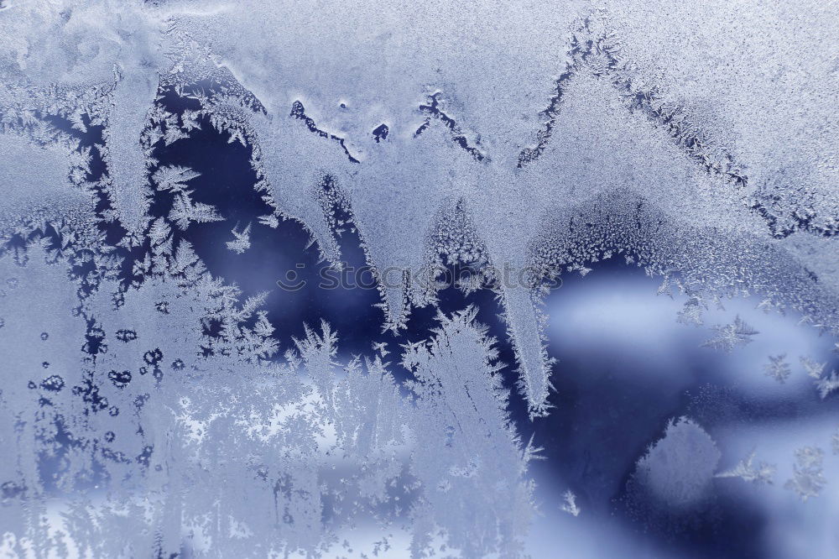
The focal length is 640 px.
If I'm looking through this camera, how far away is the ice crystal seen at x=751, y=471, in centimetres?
10.9 cm
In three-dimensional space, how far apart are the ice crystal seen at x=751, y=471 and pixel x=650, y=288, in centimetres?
3.5 cm
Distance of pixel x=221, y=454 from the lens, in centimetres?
11.2 cm
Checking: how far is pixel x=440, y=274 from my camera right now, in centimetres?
11.3 cm
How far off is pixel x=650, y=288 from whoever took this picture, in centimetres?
11.2 cm
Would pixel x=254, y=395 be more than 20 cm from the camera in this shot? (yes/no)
no
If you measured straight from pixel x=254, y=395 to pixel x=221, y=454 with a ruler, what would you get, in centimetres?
1.2 cm
